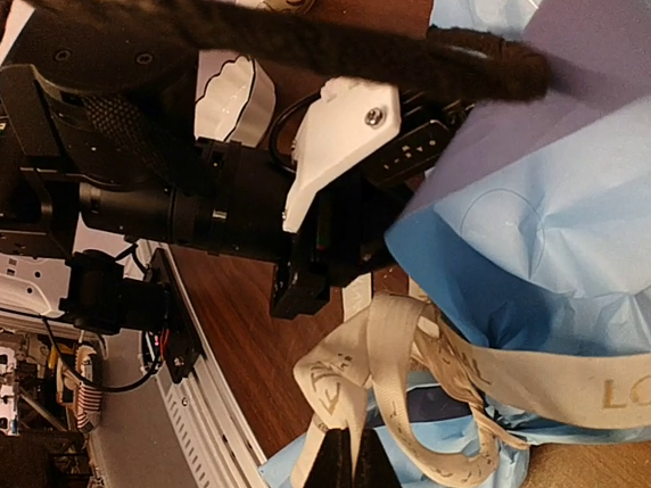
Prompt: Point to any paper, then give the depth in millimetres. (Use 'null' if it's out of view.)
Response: (569, 217), 113 millimeters

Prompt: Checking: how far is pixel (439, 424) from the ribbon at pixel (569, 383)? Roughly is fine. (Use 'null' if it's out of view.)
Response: 65 millimeters

